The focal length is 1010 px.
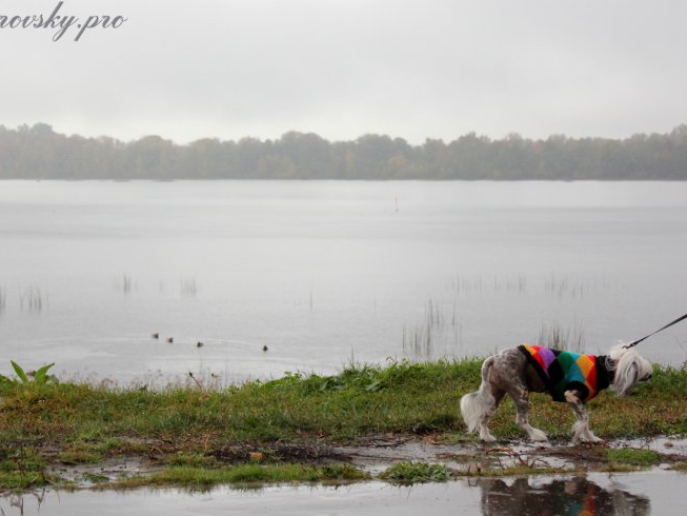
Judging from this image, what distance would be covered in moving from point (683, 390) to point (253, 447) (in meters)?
5.43

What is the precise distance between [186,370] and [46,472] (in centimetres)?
1196

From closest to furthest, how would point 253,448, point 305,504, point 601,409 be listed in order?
point 305,504 < point 253,448 < point 601,409

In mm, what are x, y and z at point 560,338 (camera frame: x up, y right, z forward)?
(-1901, 5117, 23922)

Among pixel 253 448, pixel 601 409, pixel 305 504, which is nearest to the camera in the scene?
pixel 305 504

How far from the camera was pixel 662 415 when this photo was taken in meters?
10.4

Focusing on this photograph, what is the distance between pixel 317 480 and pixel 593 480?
218cm

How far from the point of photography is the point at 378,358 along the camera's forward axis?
862 inches

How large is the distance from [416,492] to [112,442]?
287 centimetres

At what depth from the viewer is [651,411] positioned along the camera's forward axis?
35.1 feet

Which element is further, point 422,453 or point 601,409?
point 601,409

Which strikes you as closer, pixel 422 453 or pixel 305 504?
pixel 305 504

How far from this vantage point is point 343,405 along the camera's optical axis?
11.1 meters

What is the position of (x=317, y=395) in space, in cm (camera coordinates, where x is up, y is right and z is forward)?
(-164, -31, 1210)

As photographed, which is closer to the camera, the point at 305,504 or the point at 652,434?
the point at 305,504

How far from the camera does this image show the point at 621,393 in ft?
30.0

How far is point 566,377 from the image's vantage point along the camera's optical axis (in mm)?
9269

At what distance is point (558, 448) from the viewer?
359 inches

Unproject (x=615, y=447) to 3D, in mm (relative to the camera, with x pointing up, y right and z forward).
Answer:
(-1715, 2474, 9196)

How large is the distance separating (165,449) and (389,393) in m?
3.77

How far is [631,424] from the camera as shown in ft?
32.6

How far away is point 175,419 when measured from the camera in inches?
387

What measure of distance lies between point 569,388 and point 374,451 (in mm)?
1871
